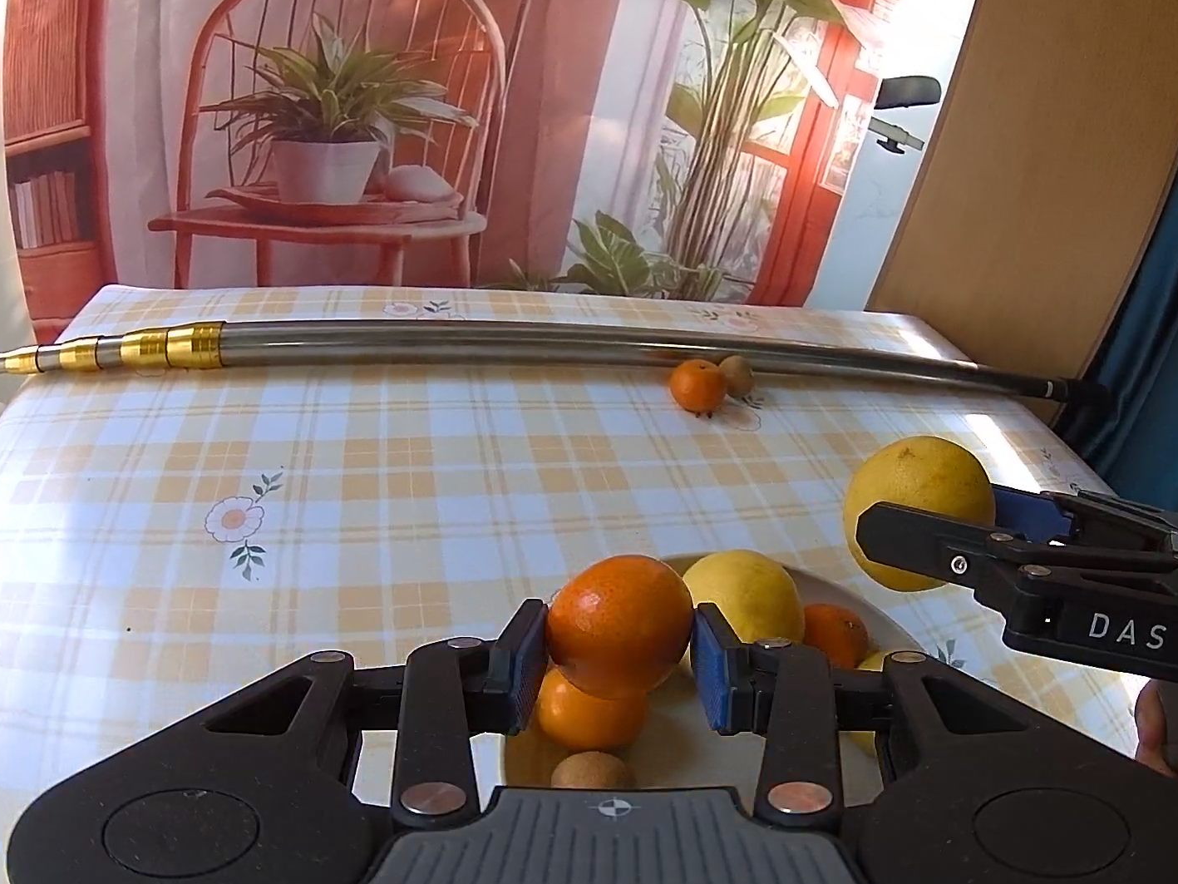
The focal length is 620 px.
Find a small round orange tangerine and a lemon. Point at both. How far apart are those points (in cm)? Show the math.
Small round orange tangerine: at (699, 387), depth ≈ 40.2 cm
Lemon: at (929, 473), depth ≈ 18.5 cm
Gap in the image plane ≈ 7.2 cm
Depth gap = 40.2 - 18.5 = 21.7 cm
Total distance = √(gap in the image plane² + depth gap²) = √(7.2² + 21.7²) = 22.9 cm
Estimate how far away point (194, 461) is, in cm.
28.1
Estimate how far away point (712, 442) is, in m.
0.393
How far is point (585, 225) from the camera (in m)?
0.793
